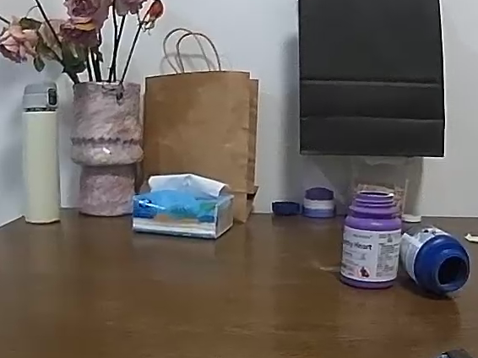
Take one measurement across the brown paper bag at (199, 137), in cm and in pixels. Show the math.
Real size ~ 20.7 cm
Edges: (143, 136), (255, 139)
Size in the image = sqrt((255 - 143)**2 + (139 - 136)**2) = 112 px
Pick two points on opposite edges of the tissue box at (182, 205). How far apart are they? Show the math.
Real size ~ 14.9 cm
Edges: (132, 201), (232, 209)
Size in the image = sqrt((232 - 132)**2 + (209 - 201)**2) = 100 px
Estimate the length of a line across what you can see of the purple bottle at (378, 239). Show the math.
Real size ~ 6.3 cm
Edges: (342, 237), (401, 241)
Size in the image = sqrt((401 - 342)**2 + (241 - 237)**2) = 59 px
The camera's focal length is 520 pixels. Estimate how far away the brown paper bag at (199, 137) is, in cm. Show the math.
Depth = focal length * real size / size in the image = 520 * 20.7 / 112 = 96.1 cm
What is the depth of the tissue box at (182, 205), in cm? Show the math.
Depth = focal length * real size / size in the image = 520 * 14.9 / 100 = 77.5 cm
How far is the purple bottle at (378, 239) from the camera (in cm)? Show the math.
Depth = focal length * real size / size in the image = 520 * 6.3 / 59 = 55.5 cm
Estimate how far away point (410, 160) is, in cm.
96.0
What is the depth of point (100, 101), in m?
0.87
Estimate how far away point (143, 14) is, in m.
0.81
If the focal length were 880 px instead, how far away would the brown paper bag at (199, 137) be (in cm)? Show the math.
Depth = focal length * real size / size in the image = 880 * 20.7 / 112 = 162.6 cm
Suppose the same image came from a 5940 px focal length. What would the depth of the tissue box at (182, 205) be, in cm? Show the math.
Depth = focal length * real size / size in the image = 5940 * 14.9 / 100 = 885.1 cm
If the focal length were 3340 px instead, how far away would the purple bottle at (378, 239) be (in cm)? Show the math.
Depth = focal length * real size / size in the image = 3340 * 6.3 / 59 = 356.6 cm
